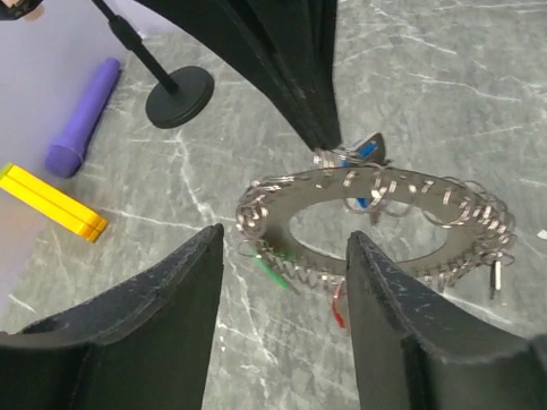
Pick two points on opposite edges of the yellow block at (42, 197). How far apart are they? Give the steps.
Actual size ≈ 14.5 cm
Edge pixels: (0, 172), (100, 232)
Size in the image = √((100 − 0)² + (232 − 172)²) = 117 px
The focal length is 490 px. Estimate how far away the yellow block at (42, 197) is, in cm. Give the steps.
Distance from the camera = focal length × actual size / size in the image = 490 × 14.5 / 117 = 60.7 cm
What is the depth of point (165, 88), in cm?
69.8
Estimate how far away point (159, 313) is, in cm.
8.5
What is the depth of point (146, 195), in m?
0.632
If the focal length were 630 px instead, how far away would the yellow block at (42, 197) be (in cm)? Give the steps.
Distance from the camera = focal length × actual size / size in the image = 630 × 14.5 / 117 = 78.1 cm
